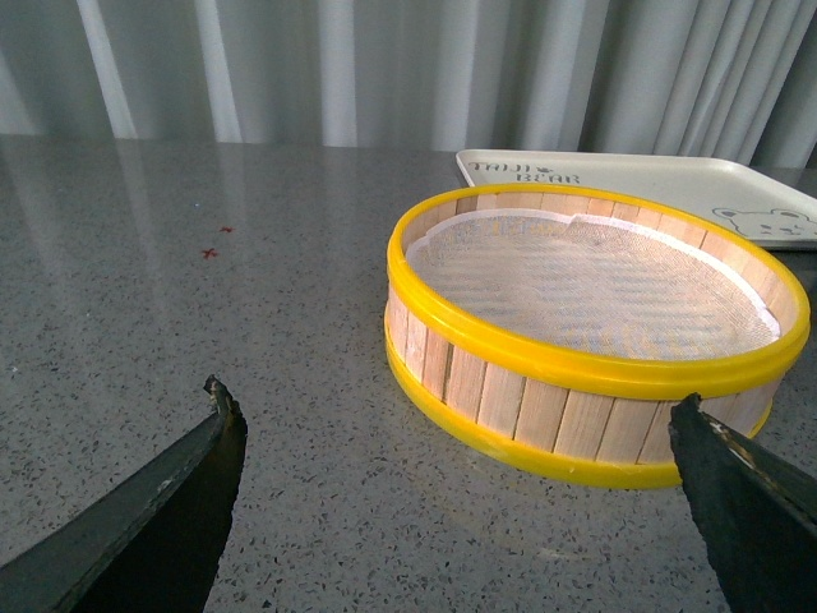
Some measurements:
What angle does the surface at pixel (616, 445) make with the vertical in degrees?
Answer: Approx. 1 deg.
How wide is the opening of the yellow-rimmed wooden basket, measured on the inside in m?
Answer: Approx. 0.21 m.
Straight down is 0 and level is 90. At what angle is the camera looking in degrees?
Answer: Approx. 59 deg.
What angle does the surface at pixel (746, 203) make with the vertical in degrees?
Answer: Approx. 89 deg.
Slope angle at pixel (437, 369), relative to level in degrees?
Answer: Approx. 89 deg.
